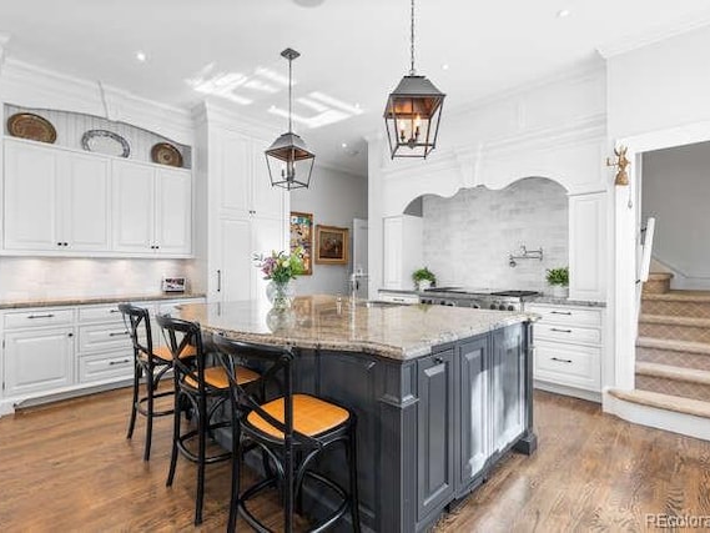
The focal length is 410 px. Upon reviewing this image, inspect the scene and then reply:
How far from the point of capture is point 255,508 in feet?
7.03

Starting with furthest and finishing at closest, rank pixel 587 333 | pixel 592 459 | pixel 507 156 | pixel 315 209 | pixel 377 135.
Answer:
1. pixel 315 209
2. pixel 377 135
3. pixel 507 156
4. pixel 587 333
5. pixel 592 459

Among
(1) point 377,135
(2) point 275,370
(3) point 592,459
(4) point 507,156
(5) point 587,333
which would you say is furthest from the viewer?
(1) point 377,135

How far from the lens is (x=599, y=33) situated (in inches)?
134

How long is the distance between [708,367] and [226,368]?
399cm

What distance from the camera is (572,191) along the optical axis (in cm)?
413

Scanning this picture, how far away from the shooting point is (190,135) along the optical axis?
499 cm

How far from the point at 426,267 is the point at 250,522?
455cm

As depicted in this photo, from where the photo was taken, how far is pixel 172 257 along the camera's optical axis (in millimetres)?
4823

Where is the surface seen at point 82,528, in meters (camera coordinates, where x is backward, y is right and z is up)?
(-1.96, -1.33, -1.28)

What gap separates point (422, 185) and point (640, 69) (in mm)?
2455

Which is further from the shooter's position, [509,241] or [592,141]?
[509,241]

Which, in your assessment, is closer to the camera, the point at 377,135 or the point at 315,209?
the point at 377,135

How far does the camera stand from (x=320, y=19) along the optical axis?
312 centimetres

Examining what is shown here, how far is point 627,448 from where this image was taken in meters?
2.92

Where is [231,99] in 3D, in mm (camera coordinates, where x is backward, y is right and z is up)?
(-4590, -1397, 1883)

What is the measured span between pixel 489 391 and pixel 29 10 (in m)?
4.19

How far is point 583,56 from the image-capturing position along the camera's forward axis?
380 cm

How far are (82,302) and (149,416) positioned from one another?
1933mm

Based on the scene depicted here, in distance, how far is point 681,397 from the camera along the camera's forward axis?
11.2 feet

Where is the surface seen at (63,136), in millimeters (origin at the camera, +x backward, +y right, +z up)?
(-4224, -3078, 1365)

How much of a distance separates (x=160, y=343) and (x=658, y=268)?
6226 mm
